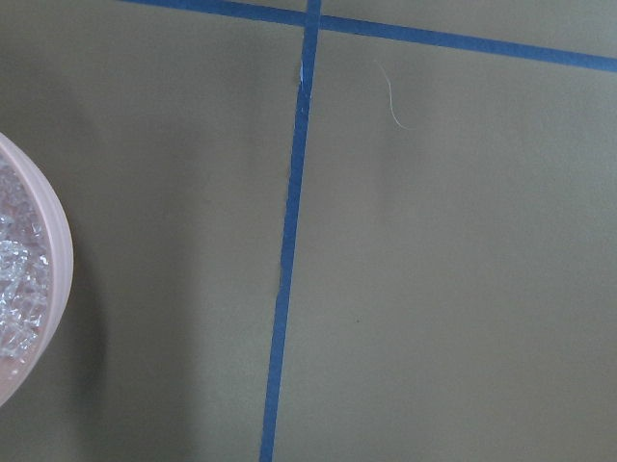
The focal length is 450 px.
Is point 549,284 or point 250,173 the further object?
point 549,284

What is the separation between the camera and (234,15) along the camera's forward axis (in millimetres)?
319

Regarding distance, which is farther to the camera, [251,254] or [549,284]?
[549,284]

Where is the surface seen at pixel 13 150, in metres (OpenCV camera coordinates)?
(-0.162, -0.043, 0.243)

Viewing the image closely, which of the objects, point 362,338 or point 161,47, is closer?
point 161,47

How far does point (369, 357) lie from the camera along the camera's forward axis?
0.355 meters

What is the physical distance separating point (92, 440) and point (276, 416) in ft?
0.463

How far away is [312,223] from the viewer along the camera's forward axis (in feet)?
1.115

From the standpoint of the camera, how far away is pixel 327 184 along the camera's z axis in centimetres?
33.8

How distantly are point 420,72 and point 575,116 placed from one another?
0.425ft

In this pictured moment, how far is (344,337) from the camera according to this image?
1.153 ft

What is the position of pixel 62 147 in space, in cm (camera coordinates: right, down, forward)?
(-17.6, -5.8, 31.7)

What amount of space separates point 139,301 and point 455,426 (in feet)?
0.894

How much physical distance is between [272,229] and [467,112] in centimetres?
17.4

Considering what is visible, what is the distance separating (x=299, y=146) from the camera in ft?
1.092

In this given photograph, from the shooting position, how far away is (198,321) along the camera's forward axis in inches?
13.35

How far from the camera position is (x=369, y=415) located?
35.9cm

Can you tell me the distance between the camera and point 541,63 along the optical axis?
1.125ft

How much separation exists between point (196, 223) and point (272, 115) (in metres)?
0.098

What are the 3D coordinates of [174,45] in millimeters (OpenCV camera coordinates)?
(-96, -131, 317)

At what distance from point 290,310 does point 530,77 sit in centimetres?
25.9
